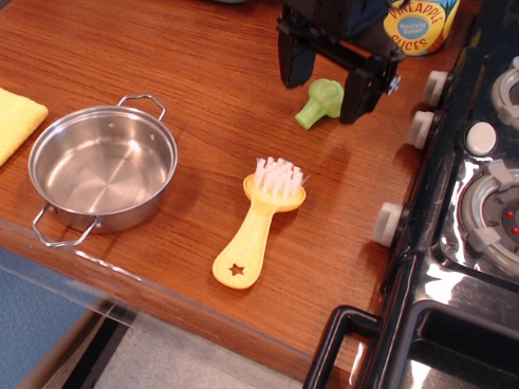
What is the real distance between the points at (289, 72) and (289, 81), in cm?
0.9
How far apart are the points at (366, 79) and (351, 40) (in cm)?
2.7
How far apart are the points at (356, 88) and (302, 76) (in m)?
0.069
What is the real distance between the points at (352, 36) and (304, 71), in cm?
7.1
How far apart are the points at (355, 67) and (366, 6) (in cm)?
4.0
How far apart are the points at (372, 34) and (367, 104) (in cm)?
5.4
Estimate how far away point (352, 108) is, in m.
0.432
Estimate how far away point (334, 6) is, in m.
0.407
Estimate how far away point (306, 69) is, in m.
0.480
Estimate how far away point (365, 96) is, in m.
0.419
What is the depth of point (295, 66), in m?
0.469
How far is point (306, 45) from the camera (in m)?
0.455
